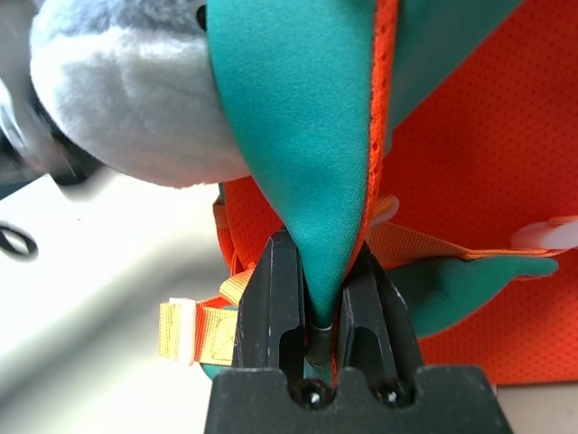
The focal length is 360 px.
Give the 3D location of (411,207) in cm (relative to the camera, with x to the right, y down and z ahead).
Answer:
(5.8, -0.4, 16.2)

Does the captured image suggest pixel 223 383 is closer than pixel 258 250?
Yes

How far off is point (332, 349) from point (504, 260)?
0.251 ft

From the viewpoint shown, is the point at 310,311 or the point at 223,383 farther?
the point at 310,311

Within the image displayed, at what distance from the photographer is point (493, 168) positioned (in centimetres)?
15.5

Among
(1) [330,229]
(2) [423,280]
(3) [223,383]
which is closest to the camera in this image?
(3) [223,383]

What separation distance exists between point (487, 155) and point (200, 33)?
12.8cm

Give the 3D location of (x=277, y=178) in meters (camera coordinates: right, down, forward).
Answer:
(-0.002, -0.010, 0.093)

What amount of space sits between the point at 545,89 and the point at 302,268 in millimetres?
125

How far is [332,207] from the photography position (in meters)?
0.09

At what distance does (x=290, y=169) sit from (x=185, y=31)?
4.3cm

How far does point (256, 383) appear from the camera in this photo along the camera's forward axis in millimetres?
60

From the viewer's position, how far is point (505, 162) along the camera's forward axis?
153mm

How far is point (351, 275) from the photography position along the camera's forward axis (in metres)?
0.09

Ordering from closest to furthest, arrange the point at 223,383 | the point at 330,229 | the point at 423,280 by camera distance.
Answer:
the point at 223,383 → the point at 330,229 → the point at 423,280

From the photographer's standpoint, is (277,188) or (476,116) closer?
(277,188)

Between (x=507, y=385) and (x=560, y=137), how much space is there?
120 millimetres

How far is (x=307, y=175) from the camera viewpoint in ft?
0.29

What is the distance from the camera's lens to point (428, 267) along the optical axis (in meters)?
0.14

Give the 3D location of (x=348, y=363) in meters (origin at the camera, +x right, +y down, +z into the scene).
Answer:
(0.015, 0.035, 0.086)

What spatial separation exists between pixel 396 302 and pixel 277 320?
0.03 m

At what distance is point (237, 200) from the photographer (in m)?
0.16

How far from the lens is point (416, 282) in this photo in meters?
0.14
